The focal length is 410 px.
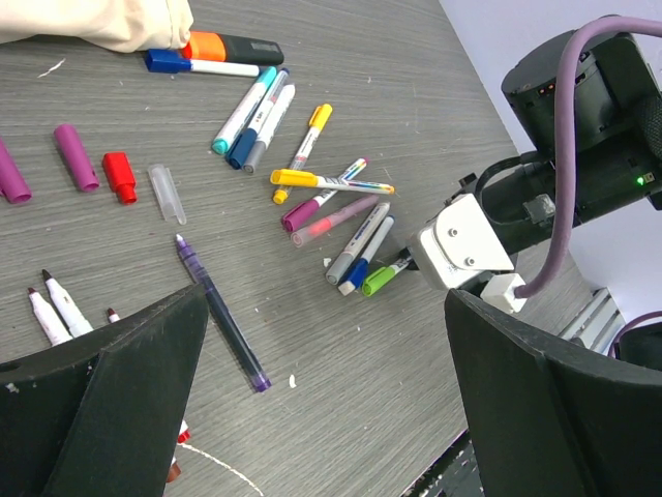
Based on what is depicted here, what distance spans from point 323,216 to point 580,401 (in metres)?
0.306

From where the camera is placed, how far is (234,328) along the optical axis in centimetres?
27.2

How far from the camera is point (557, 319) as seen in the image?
56.1 cm

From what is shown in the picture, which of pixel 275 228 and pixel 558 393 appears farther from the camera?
pixel 275 228

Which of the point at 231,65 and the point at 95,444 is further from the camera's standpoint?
the point at 231,65

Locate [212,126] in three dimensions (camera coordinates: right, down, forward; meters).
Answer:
(-0.098, -0.101, 0.332)

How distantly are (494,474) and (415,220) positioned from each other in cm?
36.0

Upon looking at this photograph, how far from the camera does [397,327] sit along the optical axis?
1.221 ft

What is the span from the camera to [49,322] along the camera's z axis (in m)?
0.211

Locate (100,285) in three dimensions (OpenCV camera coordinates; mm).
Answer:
(-137, 21, 239)

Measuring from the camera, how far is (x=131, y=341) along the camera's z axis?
0.304 ft

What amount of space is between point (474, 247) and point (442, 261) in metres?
0.020

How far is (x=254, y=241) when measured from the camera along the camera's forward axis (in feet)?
1.034

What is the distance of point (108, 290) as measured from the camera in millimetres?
241

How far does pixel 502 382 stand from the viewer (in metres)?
0.101

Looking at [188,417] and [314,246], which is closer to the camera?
[188,417]

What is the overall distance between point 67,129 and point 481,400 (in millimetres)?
272
